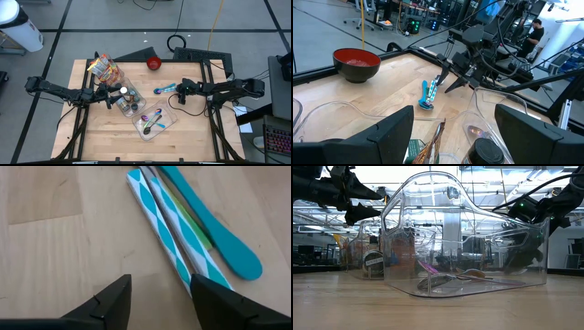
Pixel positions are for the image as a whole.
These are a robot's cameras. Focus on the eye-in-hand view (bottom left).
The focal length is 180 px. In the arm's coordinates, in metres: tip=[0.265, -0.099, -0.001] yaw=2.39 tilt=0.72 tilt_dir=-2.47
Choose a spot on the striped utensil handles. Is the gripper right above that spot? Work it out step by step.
Striped utensil handles: at (179, 236)
Where the gripper would land: (159, 282)
Gap right in the picture ≈ 0.014 m
Gap up in the picture ≈ 0.029 m
Picture right, in the arm's axes = (cos(yaw), sin(yaw)) = (cos(2.39), sin(2.39)) = (-0.731, 0.683)
Picture up, in the arm's axes = (-sin(yaw), cos(yaw)) = (-0.683, -0.731)
Move = gap right × picture right + gap up × picture up = 0.014 × (-0.731, 0.683) + 0.029 × (-0.683, -0.731) = (-0.030, -0.012) m
Target = tip + move = (0.265, -0.099) + (-0.030, -0.012) = (0.235, -0.111) m
Distance to move = √((-0.030)² + (-0.012)²) = 0.032 m
Lined up (within 0.02 m)? 0.032 ≥ 0.02, so no
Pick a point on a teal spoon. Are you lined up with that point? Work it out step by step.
Teal spoon: at (210, 226)
Where the gripper would land: (159, 282)
Gap right in the picture ≈ 0.037 m
Gap up in the picture ≈ 0.040 m
Picture right, in the arm's axes = (cos(yaw), sin(yaw)) = (cos(2.39), sin(2.39)) = (-0.731, 0.683)
Picture up, in the arm's axes = (-sin(yaw), cos(yaw)) = (-0.683, -0.731)
Move = gap right × picture right + gap up × picture up = 0.037 × (-0.731, 0.683) + 0.040 × (-0.683, -0.731) = (-0.054, -0.004) m
Target = tip + move = (0.265, -0.099) + (-0.054, -0.004) = (0.211, -0.103) m
Distance to move = √((-0.054)² + (-0.004)²) = 0.054 m
Lined up (within 0.02 m)? 0.054 ≥ 0.02, so no
